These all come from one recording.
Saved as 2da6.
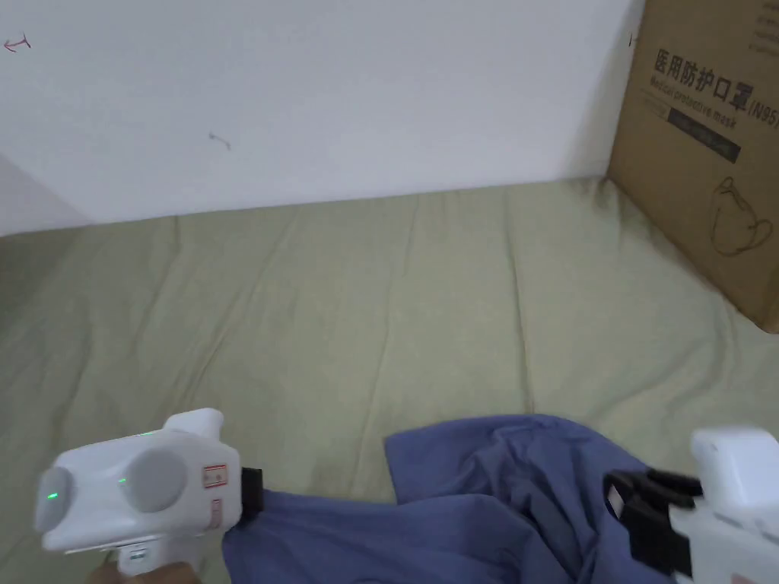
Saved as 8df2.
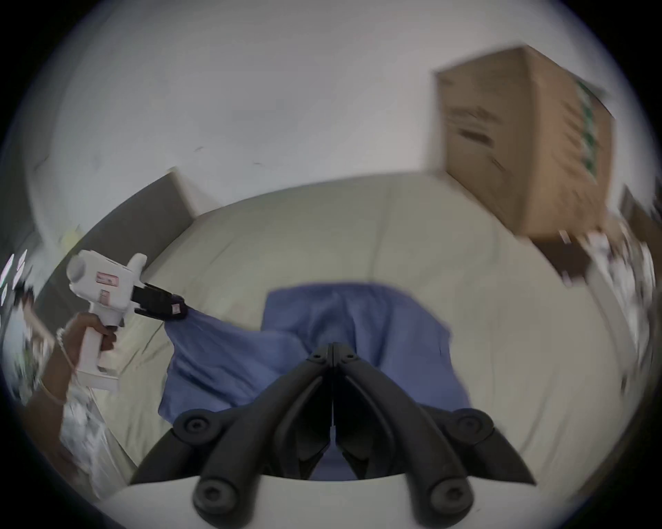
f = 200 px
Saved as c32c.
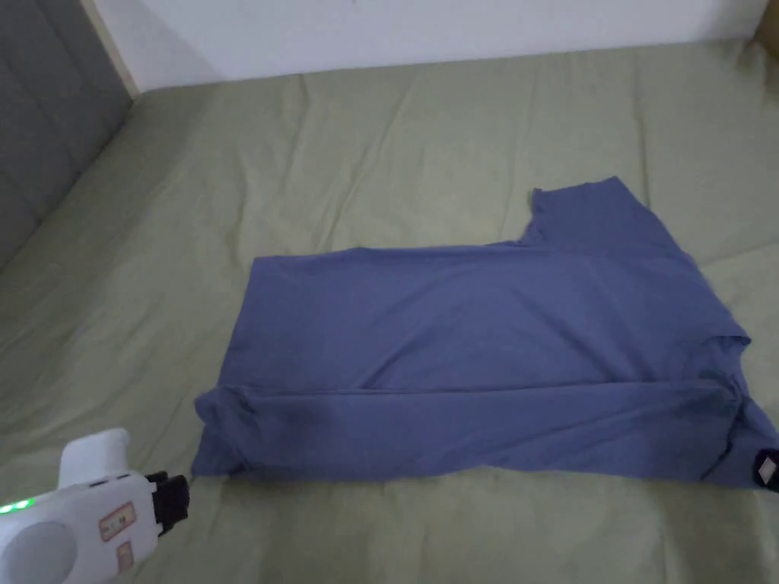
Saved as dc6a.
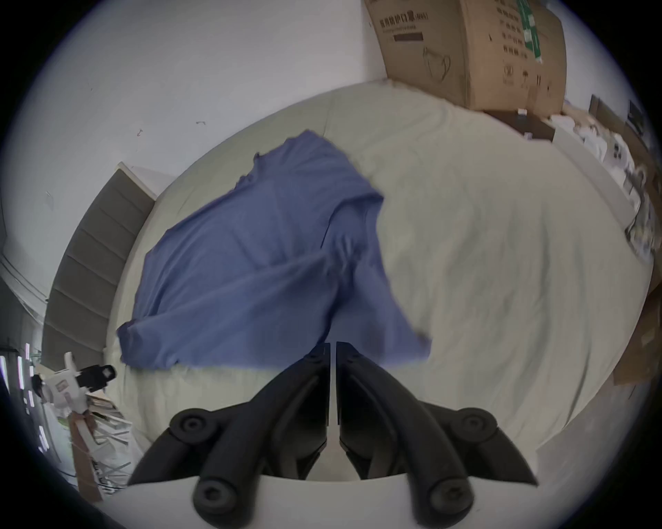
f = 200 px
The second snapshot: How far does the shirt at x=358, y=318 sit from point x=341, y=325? 3.0 cm.
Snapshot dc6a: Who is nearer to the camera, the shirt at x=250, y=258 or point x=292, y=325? Point x=292, y=325.
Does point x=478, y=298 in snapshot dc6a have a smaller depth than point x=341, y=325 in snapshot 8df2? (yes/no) Yes.
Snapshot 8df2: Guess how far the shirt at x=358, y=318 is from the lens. 30.4 cm.
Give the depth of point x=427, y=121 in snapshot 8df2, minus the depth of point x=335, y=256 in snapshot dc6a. 45.0 cm.
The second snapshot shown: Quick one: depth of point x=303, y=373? 7.6 cm.
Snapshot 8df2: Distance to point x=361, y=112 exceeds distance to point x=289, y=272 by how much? 24.3 cm.
